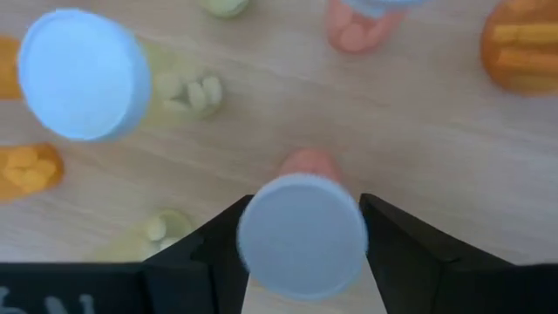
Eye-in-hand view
The arm's lateral step to align the jaws with the pink bottle is 0.5 centimeters left.
